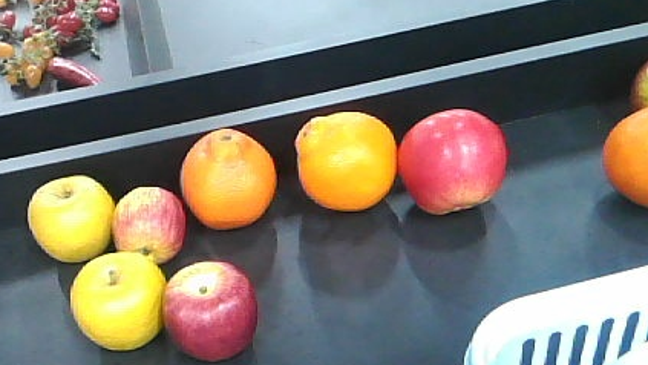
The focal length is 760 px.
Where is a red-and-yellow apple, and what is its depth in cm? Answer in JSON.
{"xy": [150, 212], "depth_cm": 67.8}
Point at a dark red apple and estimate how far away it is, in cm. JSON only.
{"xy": [452, 157], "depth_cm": 65.2}
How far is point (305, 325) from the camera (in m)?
0.639
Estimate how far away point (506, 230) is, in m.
0.687
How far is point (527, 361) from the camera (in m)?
0.461
